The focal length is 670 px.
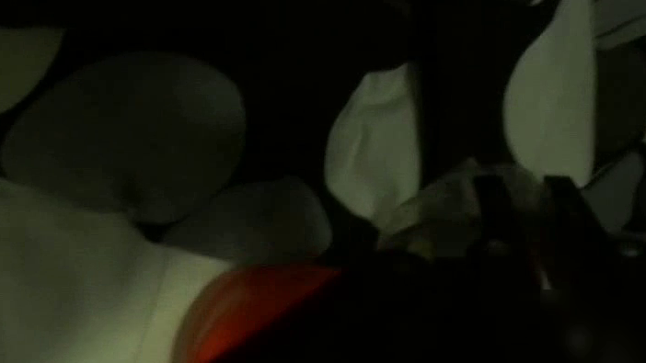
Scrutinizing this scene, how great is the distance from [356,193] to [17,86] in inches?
6.96

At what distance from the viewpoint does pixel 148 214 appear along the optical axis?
32.9 cm

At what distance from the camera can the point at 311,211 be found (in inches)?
14.54

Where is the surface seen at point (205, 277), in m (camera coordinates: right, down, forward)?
(-0.062, 0.051, 0.374)

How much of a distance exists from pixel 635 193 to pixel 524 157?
0.763ft

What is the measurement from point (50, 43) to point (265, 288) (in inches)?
6.55

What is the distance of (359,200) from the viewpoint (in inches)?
14.81

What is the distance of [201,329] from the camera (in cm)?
37.1

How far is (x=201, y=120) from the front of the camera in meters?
0.305

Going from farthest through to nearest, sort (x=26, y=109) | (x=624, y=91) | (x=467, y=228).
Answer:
(x=624, y=91), (x=26, y=109), (x=467, y=228)

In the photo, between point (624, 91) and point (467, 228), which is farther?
point (624, 91)

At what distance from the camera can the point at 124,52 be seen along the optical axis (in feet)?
0.884

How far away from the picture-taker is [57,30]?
25.3 cm

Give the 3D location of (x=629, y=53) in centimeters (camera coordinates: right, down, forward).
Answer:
(22.4, -9.3, 46.8)

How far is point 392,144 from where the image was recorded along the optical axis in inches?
14.16

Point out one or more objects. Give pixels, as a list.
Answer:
- clear lens [440, 205]

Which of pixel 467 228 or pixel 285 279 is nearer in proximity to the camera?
pixel 467 228

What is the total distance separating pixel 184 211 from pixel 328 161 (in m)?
0.076
